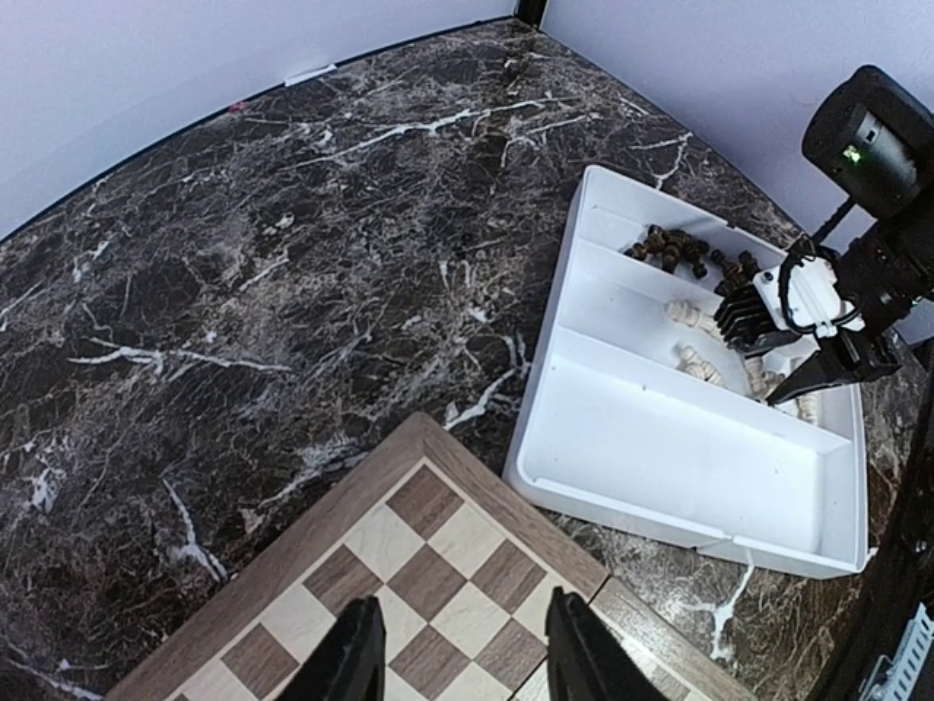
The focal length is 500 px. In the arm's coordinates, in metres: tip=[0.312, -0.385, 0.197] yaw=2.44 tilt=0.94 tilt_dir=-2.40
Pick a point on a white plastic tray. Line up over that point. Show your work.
White plastic tray: pixel (628, 444)
Going straight down, the gripper lands at: (412, 614)
Gap right in the image ≈ 0.139 m
Gap up in the image ≈ 0.100 m
Image right, in the arm's axes = (cos(yaw), sin(yaw)) = (cos(2.44), sin(2.44)) = (-0.764, 0.645)
Image up, in the arm's axes = (-sin(yaw), cos(yaw)) = (-0.645, -0.764)
Move = gap right · image right + gap up · image up = 0.139 · (-0.764, 0.645) + 0.100 · (-0.645, -0.764) = (-0.171, 0.013) m
New position = tip + move = (0.312, -0.385) + (-0.171, 0.013) = (0.141, -0.372) m
Length of the move = √((-0.171)² + 0.013²) = 0.171 m
Already lined up (within 0.02 m)? 0.171 ≥ 0.02, so no
